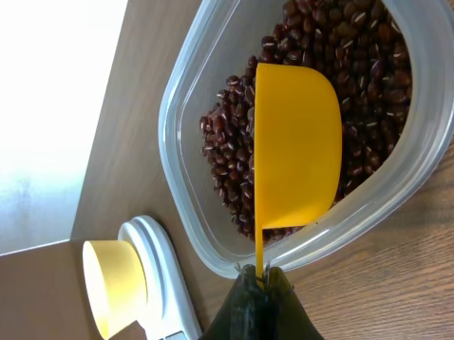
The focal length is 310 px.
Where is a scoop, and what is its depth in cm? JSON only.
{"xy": [298, 120], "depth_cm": 9.7}
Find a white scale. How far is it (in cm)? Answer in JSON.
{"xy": [167, 321], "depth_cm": 37.0}
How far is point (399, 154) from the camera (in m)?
0.09
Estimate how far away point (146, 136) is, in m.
0.43
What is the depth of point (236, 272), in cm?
15.7
